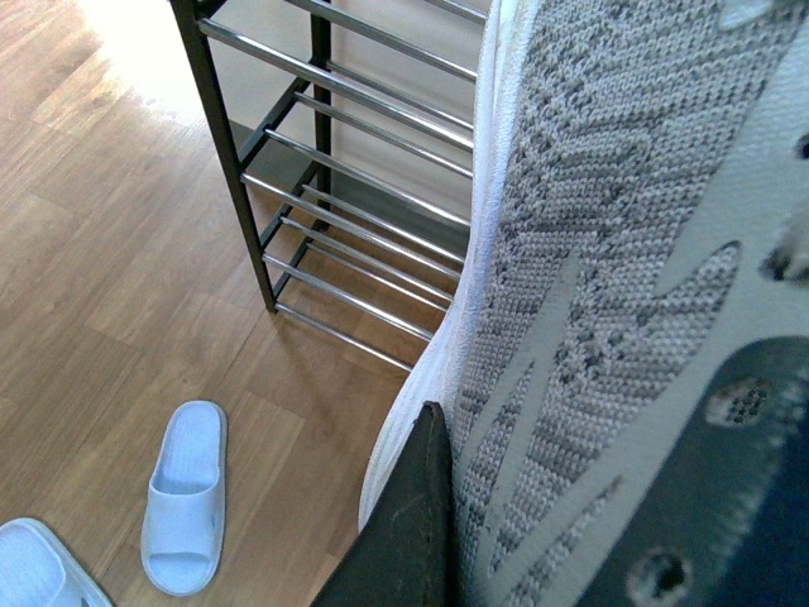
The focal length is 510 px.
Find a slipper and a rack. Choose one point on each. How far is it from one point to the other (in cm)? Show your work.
Slipper: at (183, 521), depth ≈ 58.2 cm
Rack: at (316, 243), depth ≈ 77.7 cm
Gap in the image plane ≈ 36.9 cm
Depth gap = 77.7 - 58.2 = 19.5 cm
Distance = √(gap in the image plane² + depth gap²) = √(36.9² + 19.5²) = 41.7 cm
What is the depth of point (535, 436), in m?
0.068
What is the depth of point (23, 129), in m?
0.805
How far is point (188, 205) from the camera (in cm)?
78.2
